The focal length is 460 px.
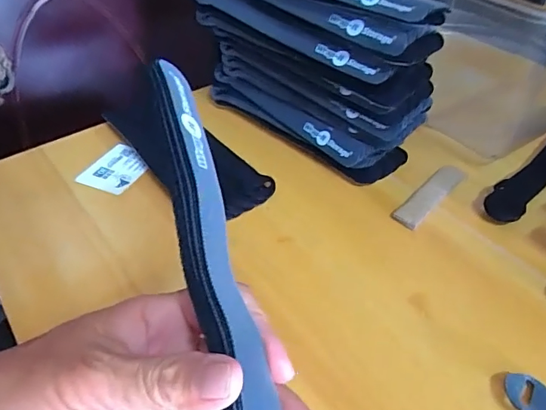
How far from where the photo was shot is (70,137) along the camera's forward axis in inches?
18.36

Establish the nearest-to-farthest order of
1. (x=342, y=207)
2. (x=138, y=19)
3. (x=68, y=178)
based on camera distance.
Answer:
(x=342, y=207) < (x=68, y=178) < (x=138, y=19)

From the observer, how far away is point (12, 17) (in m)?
0.51

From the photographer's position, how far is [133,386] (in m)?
0.17

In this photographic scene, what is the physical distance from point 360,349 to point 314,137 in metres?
0.20

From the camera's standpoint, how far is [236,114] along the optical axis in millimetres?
481

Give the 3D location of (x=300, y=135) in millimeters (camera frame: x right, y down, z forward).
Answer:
(26, -63, 423)

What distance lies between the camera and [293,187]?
397mm

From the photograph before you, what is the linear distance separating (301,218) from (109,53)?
0.39 metres

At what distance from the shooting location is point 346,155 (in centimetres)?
38.5

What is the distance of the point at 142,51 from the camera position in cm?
59.6

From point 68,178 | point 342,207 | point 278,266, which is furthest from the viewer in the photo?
point 68,178

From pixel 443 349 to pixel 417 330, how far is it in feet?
0.06

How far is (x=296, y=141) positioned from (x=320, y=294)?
0.546 feet

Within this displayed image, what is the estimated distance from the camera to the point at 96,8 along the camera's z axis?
1.805 feet

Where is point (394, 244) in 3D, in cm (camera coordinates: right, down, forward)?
(9.2, 2.9, 34.1)

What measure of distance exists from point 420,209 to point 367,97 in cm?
9.7

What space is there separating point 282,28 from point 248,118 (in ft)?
0.37

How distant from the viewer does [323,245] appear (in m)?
0.34

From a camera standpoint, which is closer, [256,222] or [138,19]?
[256,222]

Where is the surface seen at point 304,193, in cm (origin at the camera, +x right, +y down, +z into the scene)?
(2.7, -1.0, 38.9)

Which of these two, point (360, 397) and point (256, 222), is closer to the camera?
point (360, 397)

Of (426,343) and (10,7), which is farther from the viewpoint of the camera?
(10,7)
